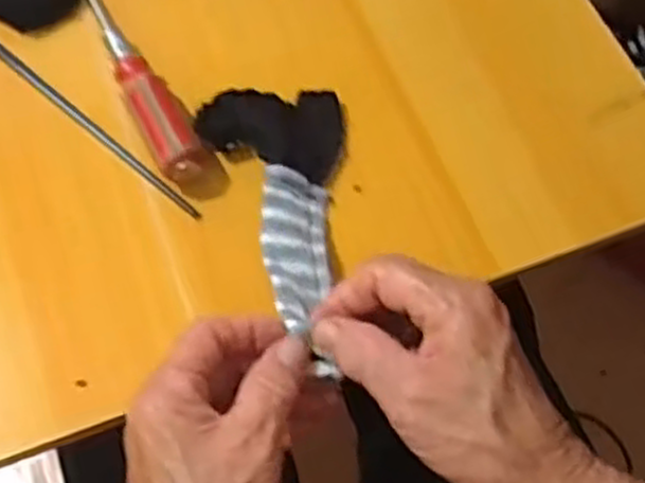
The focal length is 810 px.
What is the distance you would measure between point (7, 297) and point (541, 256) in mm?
279

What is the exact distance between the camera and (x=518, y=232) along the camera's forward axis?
44.2cm

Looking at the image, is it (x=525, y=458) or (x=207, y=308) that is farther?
(x=207, y=308)

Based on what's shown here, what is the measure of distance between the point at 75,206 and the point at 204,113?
8.7 cm

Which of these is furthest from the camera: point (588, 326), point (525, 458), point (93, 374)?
point (588, 326)

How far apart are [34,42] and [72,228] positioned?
0.129m

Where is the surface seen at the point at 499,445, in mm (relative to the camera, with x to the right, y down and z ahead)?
(66, 76, 305)

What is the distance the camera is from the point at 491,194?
1.489ft

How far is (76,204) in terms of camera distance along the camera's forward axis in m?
0.445

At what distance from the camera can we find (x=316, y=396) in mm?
370

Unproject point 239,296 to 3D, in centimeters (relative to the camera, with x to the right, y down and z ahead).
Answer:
(-4.3, 2.9, 42.7)

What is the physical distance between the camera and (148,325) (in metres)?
0.418

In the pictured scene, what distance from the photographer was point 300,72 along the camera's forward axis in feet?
1.615

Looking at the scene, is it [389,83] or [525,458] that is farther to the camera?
[389,83]

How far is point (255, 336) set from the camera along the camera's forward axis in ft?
1.202

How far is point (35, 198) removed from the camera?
1.464 feet

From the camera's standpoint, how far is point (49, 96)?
0.473 m

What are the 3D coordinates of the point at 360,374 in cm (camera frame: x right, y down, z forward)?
(1.6, 5.5, 33.8)

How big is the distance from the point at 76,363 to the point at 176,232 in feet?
0.279

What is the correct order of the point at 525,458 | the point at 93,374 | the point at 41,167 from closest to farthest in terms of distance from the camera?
the point at 525,458
the point at 93,374
the point at 41,167

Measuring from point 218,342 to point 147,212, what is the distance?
0.117 metres

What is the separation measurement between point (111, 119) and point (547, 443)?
11.66 inches

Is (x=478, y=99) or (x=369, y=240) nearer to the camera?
(x=369, y=240)
